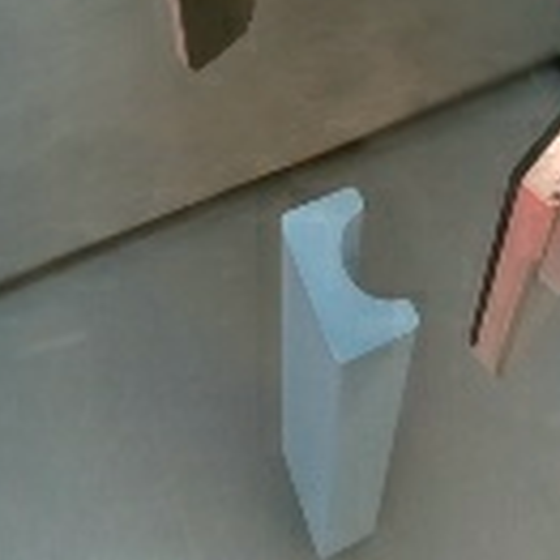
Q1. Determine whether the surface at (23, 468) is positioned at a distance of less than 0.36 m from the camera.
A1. yep

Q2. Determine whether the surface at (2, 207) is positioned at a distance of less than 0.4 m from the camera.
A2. yep

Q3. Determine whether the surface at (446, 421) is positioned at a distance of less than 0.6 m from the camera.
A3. yep

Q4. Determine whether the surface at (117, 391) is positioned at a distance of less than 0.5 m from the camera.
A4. yep

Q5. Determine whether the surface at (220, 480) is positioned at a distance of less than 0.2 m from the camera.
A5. nope

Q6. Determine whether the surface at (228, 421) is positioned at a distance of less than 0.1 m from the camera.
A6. nope

